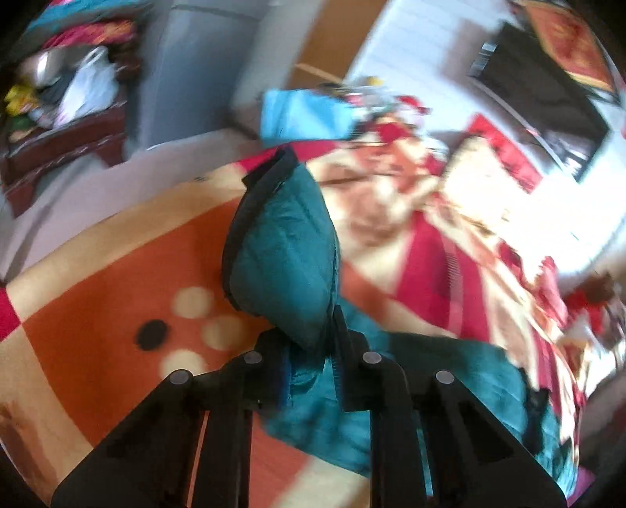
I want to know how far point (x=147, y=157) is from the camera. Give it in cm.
Close to 86.2 centimetres.

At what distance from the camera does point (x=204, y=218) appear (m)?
About 0.250 metres from the camera.

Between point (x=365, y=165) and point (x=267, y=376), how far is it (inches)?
It comes to 20.6 inches.

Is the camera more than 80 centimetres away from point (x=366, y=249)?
nope

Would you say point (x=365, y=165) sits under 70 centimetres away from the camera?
yep

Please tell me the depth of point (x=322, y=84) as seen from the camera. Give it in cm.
Depth: 86.8 centimetres.

